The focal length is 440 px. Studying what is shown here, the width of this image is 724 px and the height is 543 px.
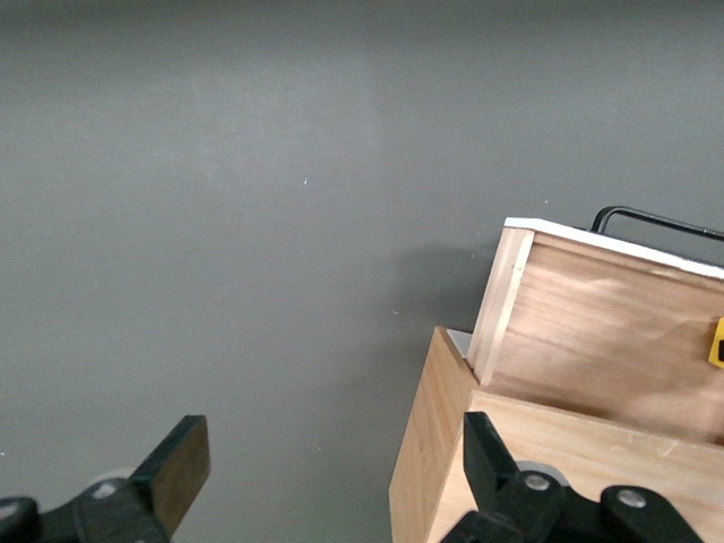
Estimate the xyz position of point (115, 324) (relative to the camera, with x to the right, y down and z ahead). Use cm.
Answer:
(-33.9, 6.5, 59.1)

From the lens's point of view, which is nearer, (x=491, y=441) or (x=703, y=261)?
(x=491, y=441)

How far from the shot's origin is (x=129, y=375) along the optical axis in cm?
60.5

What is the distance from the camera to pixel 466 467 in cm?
14.8

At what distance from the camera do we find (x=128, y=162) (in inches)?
21.65

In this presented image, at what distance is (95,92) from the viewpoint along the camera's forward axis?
0.534 meters

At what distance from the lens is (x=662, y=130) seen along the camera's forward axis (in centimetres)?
53.9

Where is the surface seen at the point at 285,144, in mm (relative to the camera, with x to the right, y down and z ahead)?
(-99, -165, 545)

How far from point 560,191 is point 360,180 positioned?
255 mm

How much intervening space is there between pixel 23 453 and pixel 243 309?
0.396 meters

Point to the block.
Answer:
(717, 342)

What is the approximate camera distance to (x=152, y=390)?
2.000ft

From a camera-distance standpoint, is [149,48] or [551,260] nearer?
[551,260]

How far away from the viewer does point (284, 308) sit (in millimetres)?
586

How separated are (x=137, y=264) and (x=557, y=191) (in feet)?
1.811

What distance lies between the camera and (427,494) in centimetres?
43.9

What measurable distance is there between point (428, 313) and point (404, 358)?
70mm

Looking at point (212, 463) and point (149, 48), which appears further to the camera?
point (212, 463)
